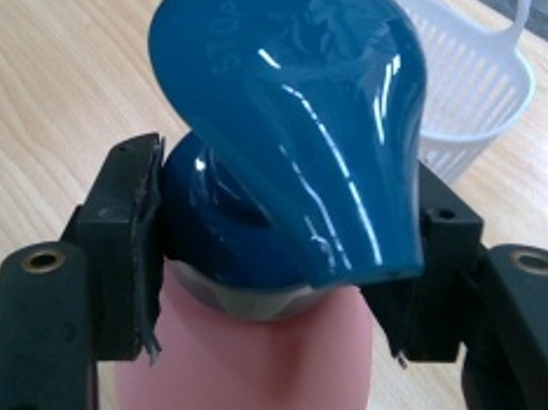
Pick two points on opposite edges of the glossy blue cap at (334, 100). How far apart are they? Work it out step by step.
Actual size ~ 3.0 cm
Edges: (236, 176), (414, 40)
Apparent size = sqrt((414 - 236)**2 + (176 - 40)**2) = 224 px
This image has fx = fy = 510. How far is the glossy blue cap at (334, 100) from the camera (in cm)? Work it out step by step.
Distance from the camera = focal length * actual size / apparent size = 510 * 3.0 / 224 = 6.8 cm
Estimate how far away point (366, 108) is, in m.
0.06
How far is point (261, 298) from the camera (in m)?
0.09
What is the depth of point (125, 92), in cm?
36.6
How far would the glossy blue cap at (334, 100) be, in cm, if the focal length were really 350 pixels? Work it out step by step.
Distance from the camera = focal length * actual size / apparent size = 350 * 3.0 / 224 = 4.7 cm
